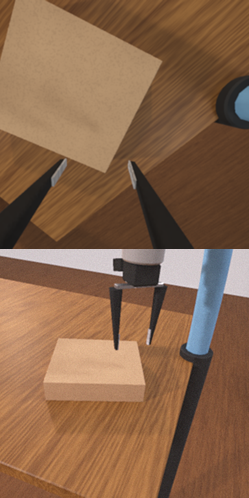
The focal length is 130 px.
**Question:** farther from camera: the box near 67,83 or the spot at 103,246?
**Answer:** the spot at 103,246

**Question:** What's the camera depth reading for the spot at 180,87? No need to be exact. Say it as you would aloud.
**Answer:** twenty-four centimetres

**Question:** How far is the box near 67,83 away from the spot at 180,87? No need to be exact. Say it as you would aloud.
**Answer:** nineteen centimetres

**Question:** Estimate, in the real 3D scene, the distance from the spot at 103,246 to the spot at 73,133. No need to be exact. Say it as you would aloud.
**Answer:** one hundred ninety-seven centimetres

**Question:** How far does the camera sit from the spot at 123,194? No need to be exact. Say it as you would aloud.
**Answer:** one hundred thirty-eight centimetres

**Question:** Kindly provide the distance between the spot at 107,210 and the spot at 85,240. No need to be exact. Say it as you would aloud.
**Answer:** fifty centimetres

**Question:** What depth does the camera see the spot at 107,210 at? No need to be exact. Say it as you would aloud.
**Answer:** one hundred forty centimetres

**Question:** Where along the depth axis is the spot at 133,194, counting from the camera? No need to be exact. Say it as you would aloud.
**Answer:** one hundred thirty-nine centimetres

